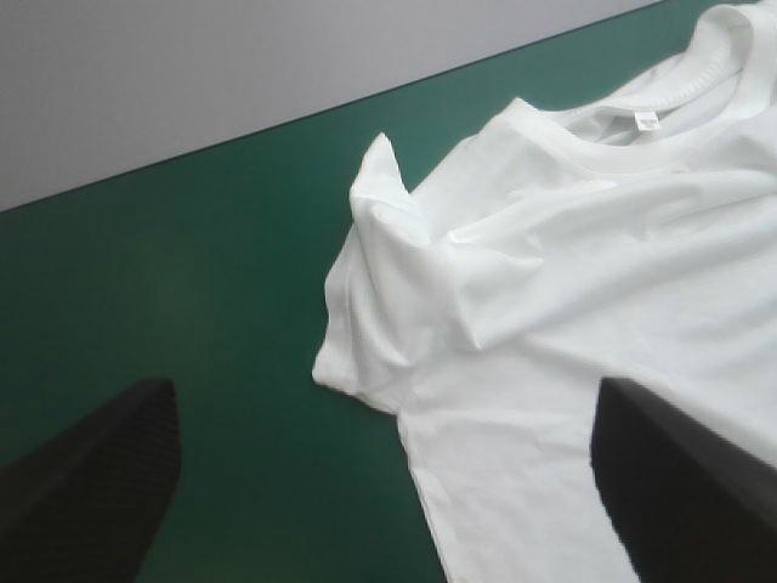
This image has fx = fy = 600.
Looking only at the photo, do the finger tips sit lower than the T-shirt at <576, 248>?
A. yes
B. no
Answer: A
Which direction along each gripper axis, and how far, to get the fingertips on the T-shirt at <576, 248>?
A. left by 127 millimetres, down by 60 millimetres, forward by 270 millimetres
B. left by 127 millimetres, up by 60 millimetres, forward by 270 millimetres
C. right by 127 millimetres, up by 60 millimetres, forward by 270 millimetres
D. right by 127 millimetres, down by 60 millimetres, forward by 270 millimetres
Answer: D
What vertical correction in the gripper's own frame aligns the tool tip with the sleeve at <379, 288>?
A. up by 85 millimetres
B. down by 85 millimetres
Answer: B
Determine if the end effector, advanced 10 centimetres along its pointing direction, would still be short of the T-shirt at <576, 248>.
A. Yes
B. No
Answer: A
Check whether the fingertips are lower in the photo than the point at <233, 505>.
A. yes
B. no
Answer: B
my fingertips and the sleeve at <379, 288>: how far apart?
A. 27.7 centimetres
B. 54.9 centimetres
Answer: A
